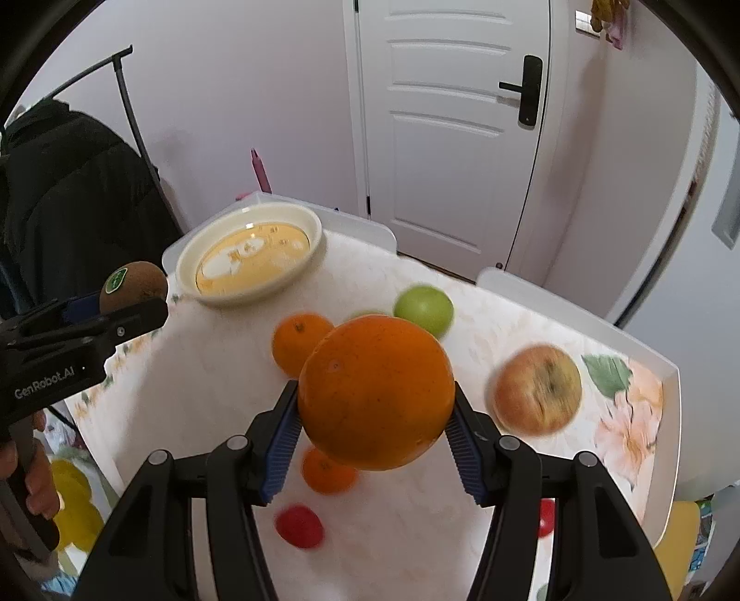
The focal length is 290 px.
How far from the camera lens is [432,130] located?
3.044ft

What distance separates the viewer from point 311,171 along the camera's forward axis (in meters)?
1.046

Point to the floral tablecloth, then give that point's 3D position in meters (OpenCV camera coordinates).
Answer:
[222, 393], at (-0.133, 0.071, 0.224)

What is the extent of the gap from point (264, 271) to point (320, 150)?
3.101ft

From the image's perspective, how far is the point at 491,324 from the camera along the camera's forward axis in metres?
0.263

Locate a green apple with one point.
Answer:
(423, 309)

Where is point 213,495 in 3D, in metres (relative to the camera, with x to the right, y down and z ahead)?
(-0.037, 0.043, 0.049)

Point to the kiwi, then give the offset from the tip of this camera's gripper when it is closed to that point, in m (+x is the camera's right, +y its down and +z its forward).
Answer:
(139, 284), offset (-0.133, -0.054, -0.008)

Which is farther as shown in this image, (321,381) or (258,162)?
(258,162)

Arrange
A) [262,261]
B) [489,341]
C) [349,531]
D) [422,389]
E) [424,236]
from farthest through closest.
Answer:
[424,236] > [262,261] > [489,341] > [349,531] > [422,389]

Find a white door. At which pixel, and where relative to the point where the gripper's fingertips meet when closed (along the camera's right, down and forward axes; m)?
[453, 138], offset (0.319, -0.717, 0.779)

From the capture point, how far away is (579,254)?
0.556 meters

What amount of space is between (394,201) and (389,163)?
19.6cm

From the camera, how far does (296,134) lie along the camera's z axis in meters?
0.881

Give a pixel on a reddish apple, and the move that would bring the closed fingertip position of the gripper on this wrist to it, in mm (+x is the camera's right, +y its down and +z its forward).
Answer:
(537, 389), offset (106, 11, 27)

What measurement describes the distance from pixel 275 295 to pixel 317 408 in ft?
0.784

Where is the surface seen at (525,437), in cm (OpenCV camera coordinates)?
(12.2, 9.7, 18.7)

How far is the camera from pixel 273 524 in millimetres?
153

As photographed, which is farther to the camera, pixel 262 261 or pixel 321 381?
pixel 262 261

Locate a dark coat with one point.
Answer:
[70, 208]

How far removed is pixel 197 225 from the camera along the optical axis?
74.1cm

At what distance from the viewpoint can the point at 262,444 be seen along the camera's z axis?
72 millimetres

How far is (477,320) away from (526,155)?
0.895 metres
